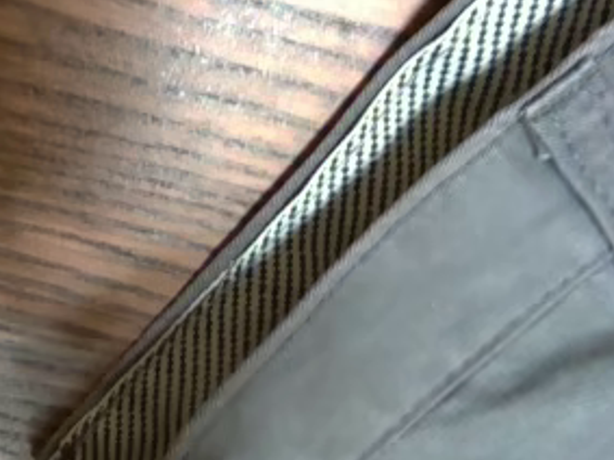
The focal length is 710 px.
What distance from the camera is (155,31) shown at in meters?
0.107

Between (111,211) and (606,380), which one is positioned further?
(606,380)

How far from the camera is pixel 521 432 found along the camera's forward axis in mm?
133

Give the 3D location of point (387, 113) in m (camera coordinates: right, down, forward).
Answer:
(0.011, -0.017, 0.112)

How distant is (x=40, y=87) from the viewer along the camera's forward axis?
10.3 cm

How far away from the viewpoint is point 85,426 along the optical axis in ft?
0.375

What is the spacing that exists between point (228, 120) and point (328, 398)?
0.048 meters

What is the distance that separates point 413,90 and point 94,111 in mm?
48

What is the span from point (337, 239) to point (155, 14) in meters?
0.044

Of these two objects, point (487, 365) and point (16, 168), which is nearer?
point (16, 168)

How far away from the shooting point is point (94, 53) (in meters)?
0.105

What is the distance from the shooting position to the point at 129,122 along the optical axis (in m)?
0.109

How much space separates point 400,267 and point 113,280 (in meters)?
0.047

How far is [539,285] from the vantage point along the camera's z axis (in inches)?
5.00

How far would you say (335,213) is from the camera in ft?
0.369

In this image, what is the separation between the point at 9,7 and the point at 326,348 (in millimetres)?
72

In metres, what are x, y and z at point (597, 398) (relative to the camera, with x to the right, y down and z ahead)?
(0.051, 0.030, 0.137)

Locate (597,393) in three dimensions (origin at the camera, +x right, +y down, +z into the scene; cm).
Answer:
(5.1, 3.0, 13.7)

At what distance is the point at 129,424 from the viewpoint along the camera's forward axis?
0.112 meters

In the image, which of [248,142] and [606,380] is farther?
[606,380]

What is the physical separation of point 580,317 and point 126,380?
0.257 feet
